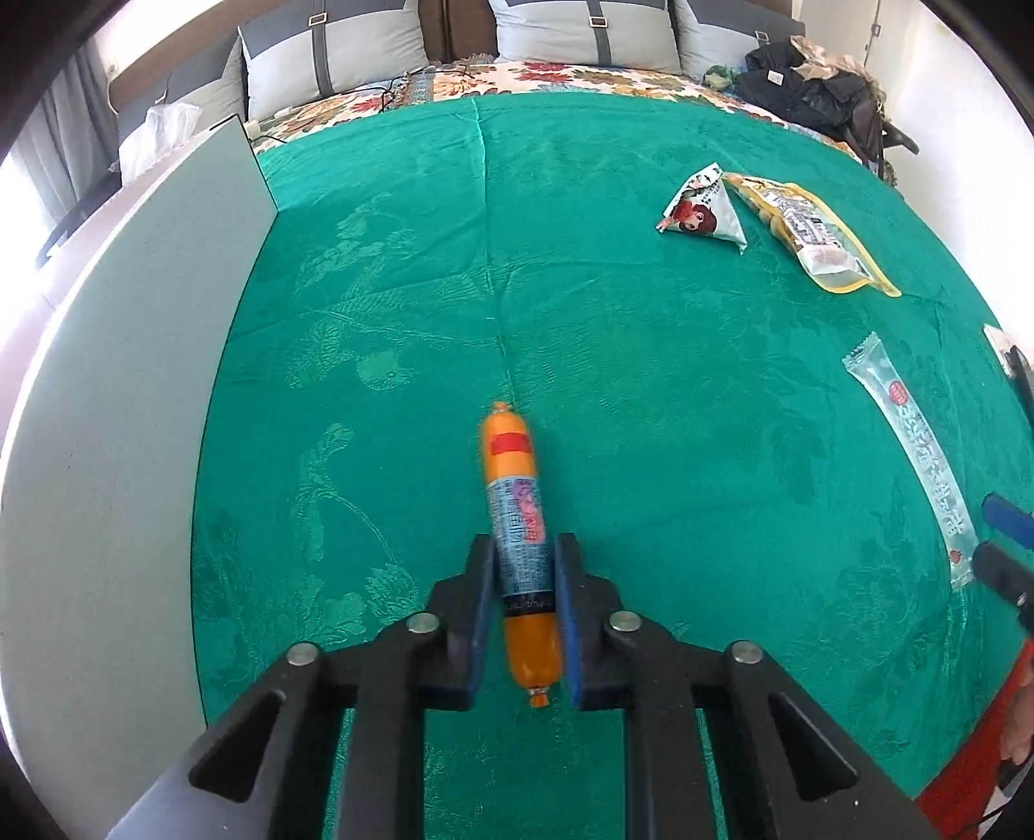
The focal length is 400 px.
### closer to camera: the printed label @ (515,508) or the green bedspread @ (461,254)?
printed label

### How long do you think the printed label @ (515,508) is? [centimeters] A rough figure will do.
4

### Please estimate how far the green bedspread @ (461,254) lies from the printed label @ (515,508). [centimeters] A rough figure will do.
14

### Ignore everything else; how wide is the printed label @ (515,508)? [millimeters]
15

